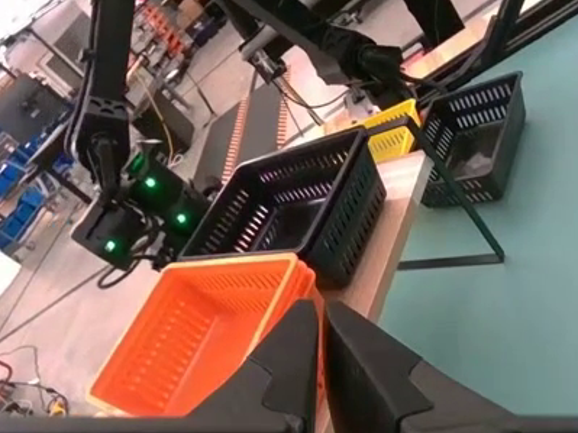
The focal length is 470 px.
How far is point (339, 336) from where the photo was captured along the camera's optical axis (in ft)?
0.277

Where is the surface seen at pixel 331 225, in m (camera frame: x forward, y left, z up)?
(0.303, -0.027, -0.006)

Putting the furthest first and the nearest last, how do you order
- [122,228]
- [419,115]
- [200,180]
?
[200,180] → [419,115] → [122,228]

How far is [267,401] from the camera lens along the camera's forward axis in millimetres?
60

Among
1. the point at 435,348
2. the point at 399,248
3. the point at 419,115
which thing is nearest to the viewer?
the point at 399,248

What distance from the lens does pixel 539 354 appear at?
362mm

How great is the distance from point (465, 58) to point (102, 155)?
0.513 metres

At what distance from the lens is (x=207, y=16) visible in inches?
203.80

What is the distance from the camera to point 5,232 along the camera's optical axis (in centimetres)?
493.9

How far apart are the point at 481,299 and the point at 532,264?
5.3 cm

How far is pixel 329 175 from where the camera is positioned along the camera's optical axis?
0.379 meters

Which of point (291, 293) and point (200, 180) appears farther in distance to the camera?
point (200, 180)

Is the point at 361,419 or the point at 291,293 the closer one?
the point at 361,419

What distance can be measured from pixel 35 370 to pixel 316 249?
3796 millimetres

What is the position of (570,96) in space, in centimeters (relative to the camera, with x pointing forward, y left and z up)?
(51.7, -30.3, 12.9)

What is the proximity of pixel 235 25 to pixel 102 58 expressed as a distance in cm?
63.9

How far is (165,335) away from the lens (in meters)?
0.358

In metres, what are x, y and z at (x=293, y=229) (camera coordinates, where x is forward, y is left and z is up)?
(0.416, -0.003, -0.012)

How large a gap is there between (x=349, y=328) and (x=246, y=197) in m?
0.351

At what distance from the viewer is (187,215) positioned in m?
0.566

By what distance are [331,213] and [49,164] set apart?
4.251 m

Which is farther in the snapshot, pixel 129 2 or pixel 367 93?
pixel 367 93

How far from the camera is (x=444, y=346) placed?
0.420 meters
